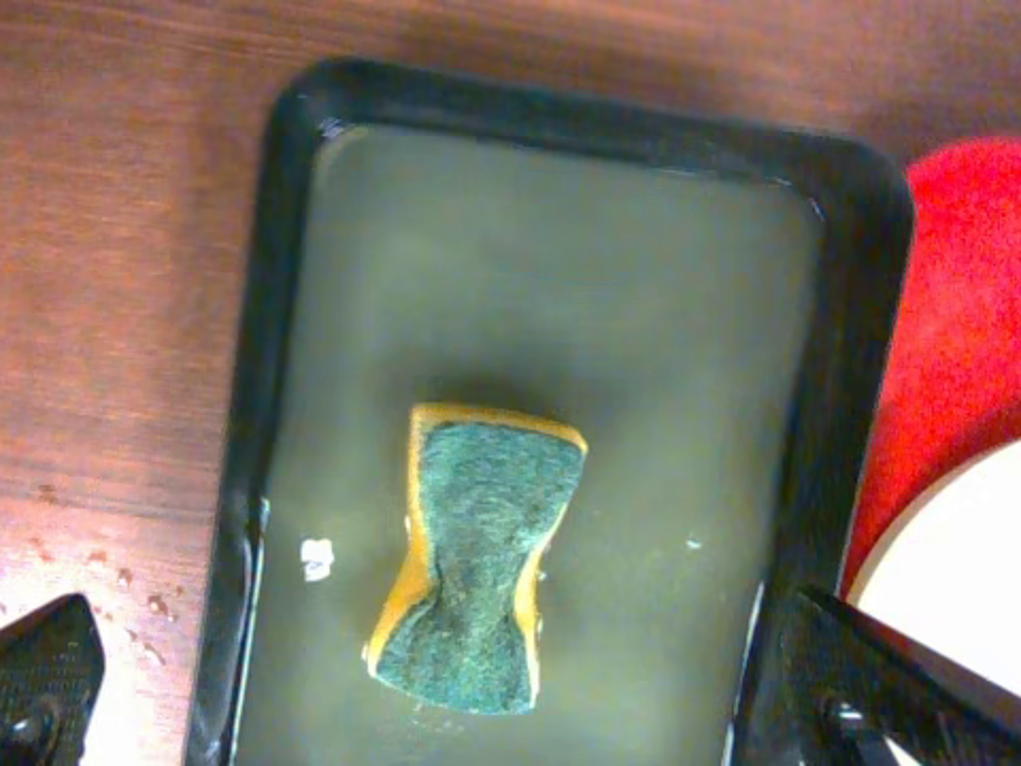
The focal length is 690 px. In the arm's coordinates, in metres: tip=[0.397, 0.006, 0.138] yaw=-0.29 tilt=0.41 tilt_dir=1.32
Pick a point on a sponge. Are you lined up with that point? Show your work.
Sponge: at (496, 460)
Spot straight below the gripper: (448, 474)
Gap right in the picture ≈ 0.014 m
Gap up in the picture ≈ 0.004 m
Picture right, in the arm's axes = (cos(yaw), sin(yaw)) = (cos(-0.29), sin(-0.29)) = (0.958, -0.286)
Picture up, in the arm's axes = (-sin(yaw), cos(yaw)) = (0.286, 0.958)
Move = gap right × picture right + gap up × picture up = 0.014 × (0.958, -0.286) + 0.004 × (0.286, 0.958) = (0.015, 0.000) m
Goal = tip + move = (0.397, 0.006) + (0.015, 0.000) = (0.412, 0.006) m
Distance to move = √(0.015² + 0.000²) = 0.015 m
Lined up (within 0.02 m)? 0.015 < 0.02, so yes
